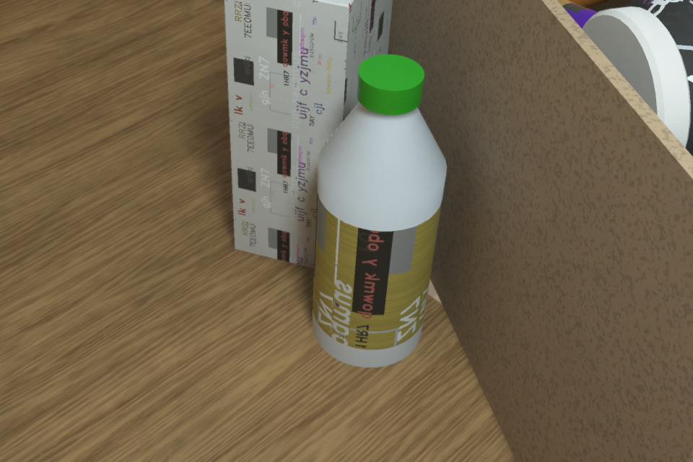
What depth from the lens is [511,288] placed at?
1.465ft

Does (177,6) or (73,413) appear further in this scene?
(177,6)

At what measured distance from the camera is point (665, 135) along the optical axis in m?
0.31

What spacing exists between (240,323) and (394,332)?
93 mm

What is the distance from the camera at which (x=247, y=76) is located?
490mm

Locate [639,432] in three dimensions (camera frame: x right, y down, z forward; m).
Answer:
(0.109, 0.075, 0.349)

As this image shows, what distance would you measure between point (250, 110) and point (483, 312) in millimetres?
164

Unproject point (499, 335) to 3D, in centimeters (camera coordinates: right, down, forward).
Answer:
(7.7, 5.2, 47.1)

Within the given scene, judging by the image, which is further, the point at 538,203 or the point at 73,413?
the point at 73,413

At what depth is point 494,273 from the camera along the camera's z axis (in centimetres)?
46.4

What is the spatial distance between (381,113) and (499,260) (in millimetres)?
96

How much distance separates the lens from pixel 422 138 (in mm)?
437

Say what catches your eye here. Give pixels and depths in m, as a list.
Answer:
- bottle [377,219]: 0.442 m

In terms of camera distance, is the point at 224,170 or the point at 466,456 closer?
the point at 466,456

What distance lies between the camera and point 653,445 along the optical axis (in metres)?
0.34

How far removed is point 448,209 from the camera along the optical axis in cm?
51.6

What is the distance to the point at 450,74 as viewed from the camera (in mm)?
484

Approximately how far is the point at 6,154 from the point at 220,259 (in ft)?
0.59
